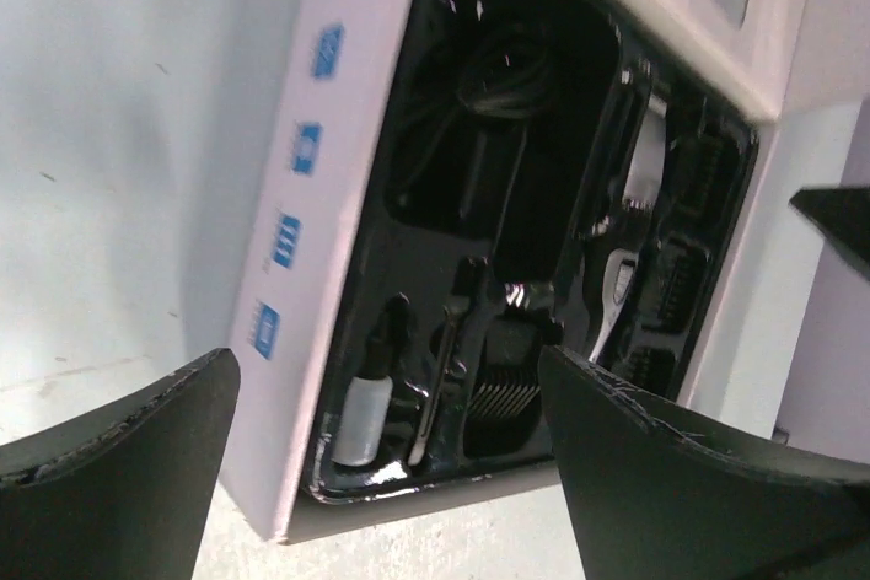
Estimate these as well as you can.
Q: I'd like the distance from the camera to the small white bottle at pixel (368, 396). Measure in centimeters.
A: It's 17.5 cm away.
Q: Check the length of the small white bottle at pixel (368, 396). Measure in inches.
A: I'd put the small white bottle at pixel (368, 396) at 2.0 in.
